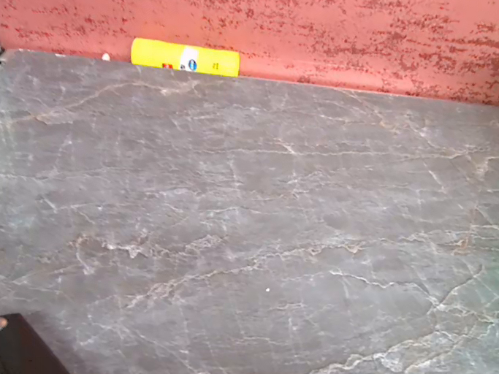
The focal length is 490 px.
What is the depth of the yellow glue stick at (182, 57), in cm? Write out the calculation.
Actual span ≈ 9.7 cm
Edges: (131, 50), (239, 65)
Apparent span = √((239 - 131)² + (65 - 50)²) = 109 px
Depth = focal length × actual span / apparent span = 490 × 9.7 / 109 = 43.6 cm
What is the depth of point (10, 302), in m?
0.247
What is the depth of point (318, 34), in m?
0.437
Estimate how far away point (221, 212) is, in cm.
30.4
